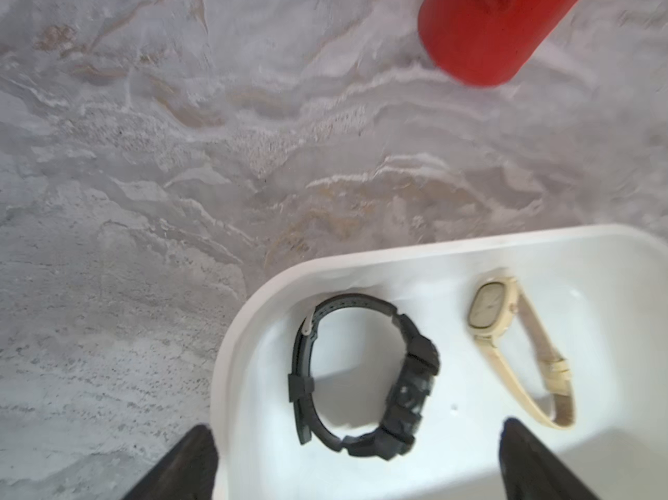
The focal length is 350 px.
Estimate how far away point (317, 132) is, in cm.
23.1
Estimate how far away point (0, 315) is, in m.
0.179
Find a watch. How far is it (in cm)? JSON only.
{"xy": [388, 441], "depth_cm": 15.6}
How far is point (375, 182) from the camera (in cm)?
23.1
